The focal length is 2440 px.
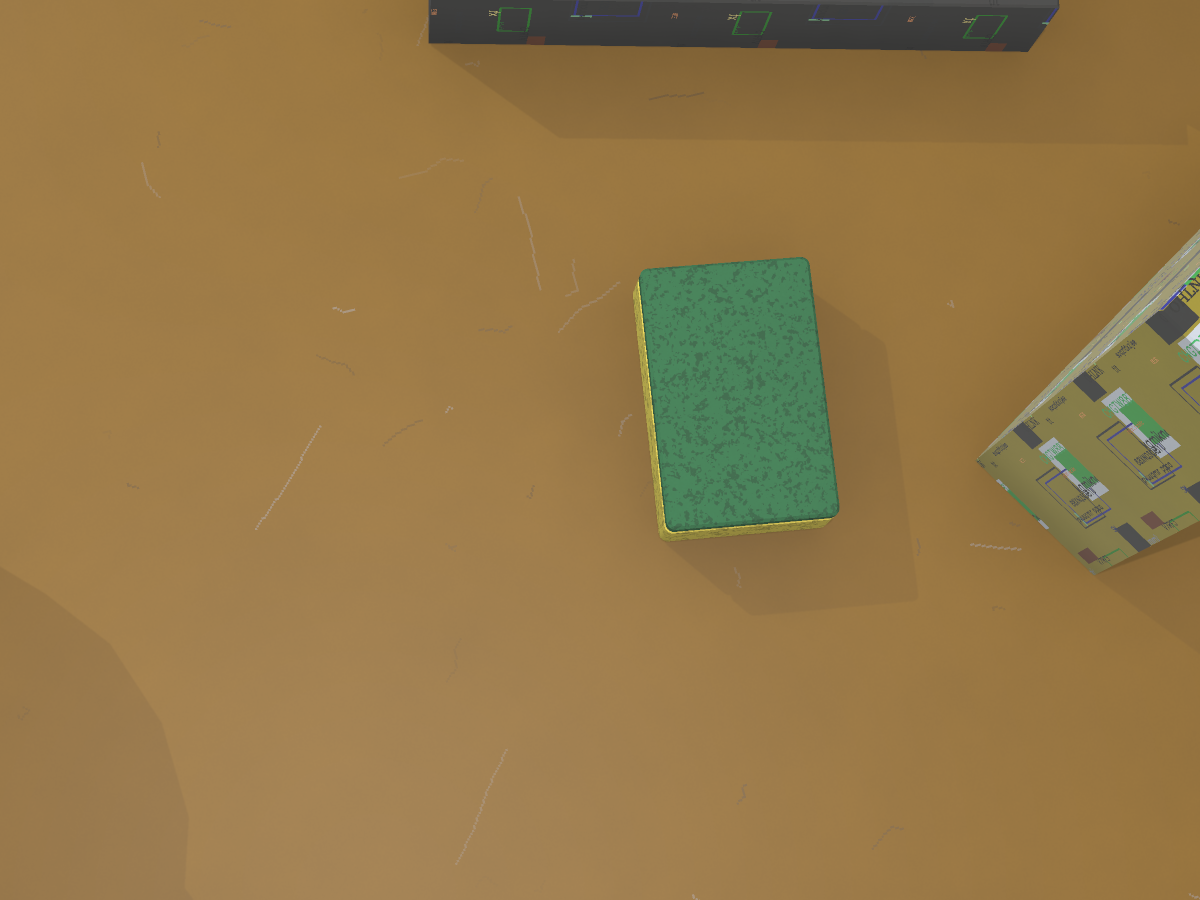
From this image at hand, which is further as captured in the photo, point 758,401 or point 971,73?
point 971,73

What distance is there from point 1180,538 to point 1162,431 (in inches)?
6.06

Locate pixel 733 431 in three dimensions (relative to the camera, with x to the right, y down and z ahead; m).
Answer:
(0.045, -0.006, 0.819)

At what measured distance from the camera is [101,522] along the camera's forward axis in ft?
2.692

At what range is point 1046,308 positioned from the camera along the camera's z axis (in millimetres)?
865

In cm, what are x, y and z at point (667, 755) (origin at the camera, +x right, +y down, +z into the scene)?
(2.3, 10.3, 82.2)

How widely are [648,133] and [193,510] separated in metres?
0.208

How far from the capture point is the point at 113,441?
0.826 m

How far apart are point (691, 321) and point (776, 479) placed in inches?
2.40

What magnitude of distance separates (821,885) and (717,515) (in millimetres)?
129

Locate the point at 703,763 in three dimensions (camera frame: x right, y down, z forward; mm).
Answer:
(35, 106, 822)

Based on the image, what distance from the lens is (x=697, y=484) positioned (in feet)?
2.670

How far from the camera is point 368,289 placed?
0.845 metres

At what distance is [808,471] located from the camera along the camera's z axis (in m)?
0.818

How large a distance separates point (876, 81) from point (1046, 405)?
17.0 cm

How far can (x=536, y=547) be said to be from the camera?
0.832 metres

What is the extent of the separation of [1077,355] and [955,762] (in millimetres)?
150

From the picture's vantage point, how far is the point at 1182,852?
0.830m

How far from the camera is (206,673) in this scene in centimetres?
81.3
